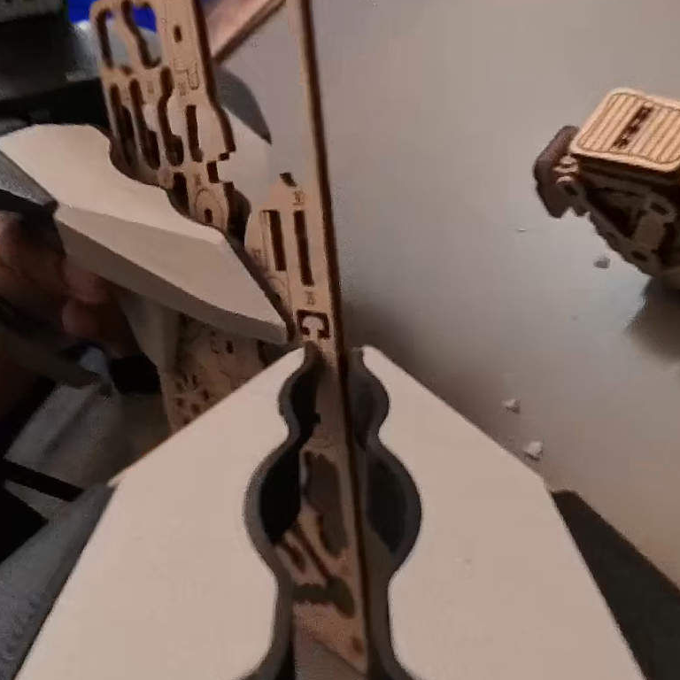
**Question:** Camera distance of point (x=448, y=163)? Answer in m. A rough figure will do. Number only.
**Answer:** 0.26

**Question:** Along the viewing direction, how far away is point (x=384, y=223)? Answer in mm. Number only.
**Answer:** 264

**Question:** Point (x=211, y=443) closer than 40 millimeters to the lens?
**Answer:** no

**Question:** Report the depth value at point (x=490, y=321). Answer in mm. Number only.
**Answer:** 206

